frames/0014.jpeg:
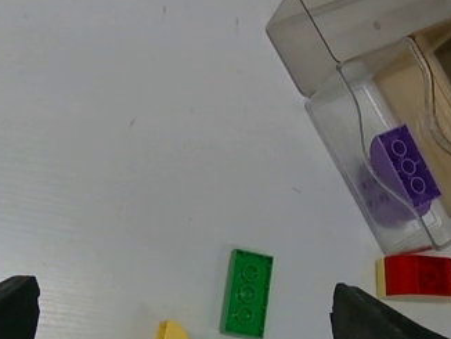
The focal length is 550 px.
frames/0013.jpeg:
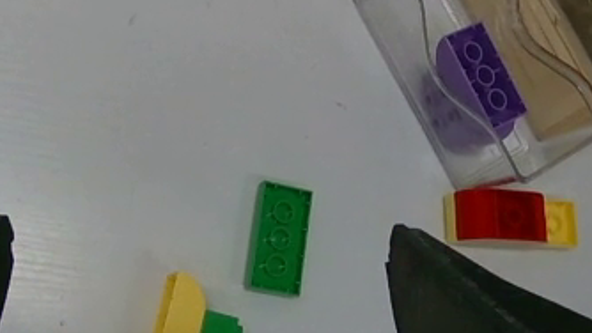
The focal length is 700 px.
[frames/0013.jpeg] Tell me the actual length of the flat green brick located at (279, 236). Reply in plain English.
I'd guess 6.4 cm.
